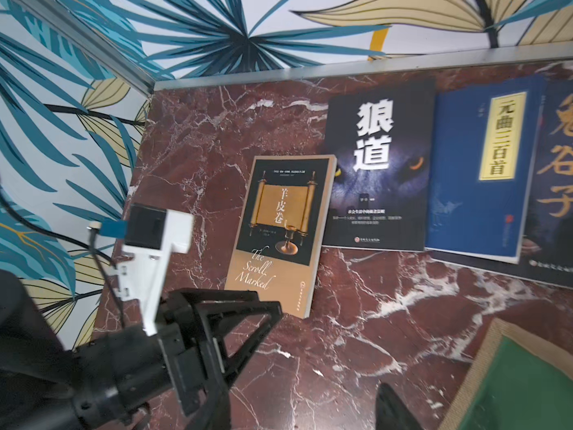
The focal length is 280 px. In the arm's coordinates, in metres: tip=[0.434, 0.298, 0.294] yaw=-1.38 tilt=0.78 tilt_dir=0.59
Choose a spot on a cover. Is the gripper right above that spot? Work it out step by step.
Cover: pixel (275, 255)
Going straight down, the gripper lands at: (379, 336)
Gap right in the image ≈ -0.138 m
Gap up in the image ≈ 0.101 m
Image right, in the arm's axes = (cos(yaw), sin(yaw)) = (cos(-1.38), sin(-1.38)) = (0.190, -0.982)
Image up, in the arm's axes = (-sin(yaw), cos(yaw)) = (0.982, 0.190)
Move = gap right × image right + gap up × image up = -0.138 × (0.190, -0.982) + 0.101 × (0.982, 0.190) = (0.073, 0.155) m
Target = tip + move = (0.434, 0.298) + (0.073, 0.155) = (0.507, 0.453) m
Distance to move = √(0.073² + 0.155²) = 0.171 m
Lined up (within 0.02 m)? 0.171 ≥ 0.02, so no
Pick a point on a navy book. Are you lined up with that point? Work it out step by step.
Navy book: pixel (487, 117)
Going straight down, the gripper lands at: (379, 336)
Gap right in the image ≈ 0.135 m
Gap up in the image ≈ 0.226 m
Image right, in the arm's axes = (cos(yaw), sin(yaw)) = (cos(-1.38), sin(-1.38)) = (0.190, -0.982)
Image up, in the arm's axes = (-sin(yaw), cos(yaw)) = (0.982, 0.190)
Move = gap right × image right + gap up × image up = 0.135 × (0.190, -0.982) + 0.226 × (0.982, 0.190) = (0.248, -0.090) m
Target = tip + move = (0.434, 0.298) + (0.248, -0.090) = (0.682, 0.208) m
Distance to move = √(0.248² + (-0.090)²) = 0.264 m
Lined up (within 0.02 m)? 0.264 ≥ 0.02, so no
